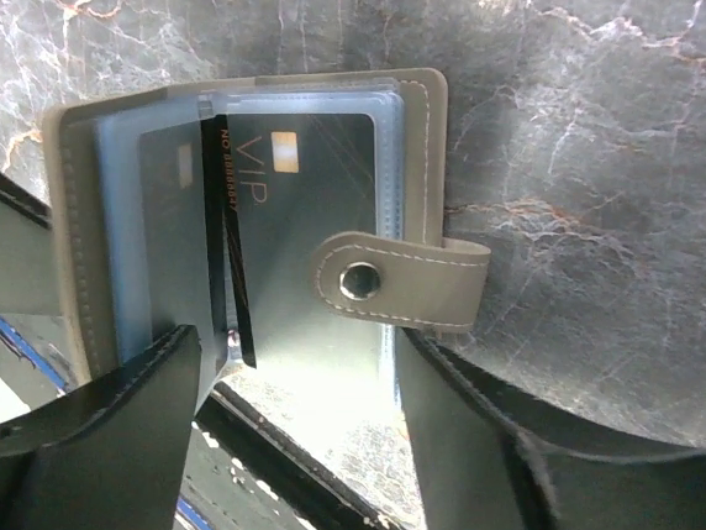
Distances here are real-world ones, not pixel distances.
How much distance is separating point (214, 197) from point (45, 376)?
0.228 meters

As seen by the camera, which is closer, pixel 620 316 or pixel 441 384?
pixel 441 384

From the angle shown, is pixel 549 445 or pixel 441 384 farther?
pixel 441 384

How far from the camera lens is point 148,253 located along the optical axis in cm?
12.2

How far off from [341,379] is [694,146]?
0.105 m

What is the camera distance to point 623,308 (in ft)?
0.407

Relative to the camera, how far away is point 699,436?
0.408ft

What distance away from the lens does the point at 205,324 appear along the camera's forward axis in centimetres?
15.3

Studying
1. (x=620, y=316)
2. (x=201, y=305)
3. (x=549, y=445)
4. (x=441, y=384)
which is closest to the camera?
(x=549, y=445)

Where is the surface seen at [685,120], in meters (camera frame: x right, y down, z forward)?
(0.063, -0.027, 0.107)

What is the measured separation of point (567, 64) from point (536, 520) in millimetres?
90

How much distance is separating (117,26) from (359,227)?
4.64 inches

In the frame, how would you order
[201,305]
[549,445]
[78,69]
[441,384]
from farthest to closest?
[78,69] → [201,305] → [441,384] → [549,445]

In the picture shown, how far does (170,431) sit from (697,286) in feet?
0.371

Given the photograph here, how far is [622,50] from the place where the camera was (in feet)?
0.356

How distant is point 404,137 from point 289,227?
40 mm

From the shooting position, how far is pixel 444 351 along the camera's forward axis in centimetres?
12.2

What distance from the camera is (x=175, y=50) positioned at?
169mm

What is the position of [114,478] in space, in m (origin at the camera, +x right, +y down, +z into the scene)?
(-0.036, 0.032, 0.077)

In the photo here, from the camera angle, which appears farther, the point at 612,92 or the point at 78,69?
the point at 78,69

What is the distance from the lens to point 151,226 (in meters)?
0.122

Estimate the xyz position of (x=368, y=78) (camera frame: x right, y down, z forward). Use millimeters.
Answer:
(4, -47, 136)

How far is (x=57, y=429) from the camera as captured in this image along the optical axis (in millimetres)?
73
